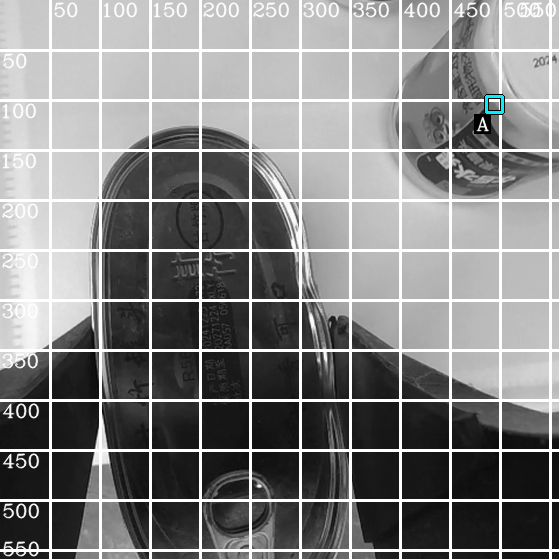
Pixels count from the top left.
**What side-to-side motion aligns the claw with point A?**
0.084 meters to the right

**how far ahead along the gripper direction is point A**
0.047 meters

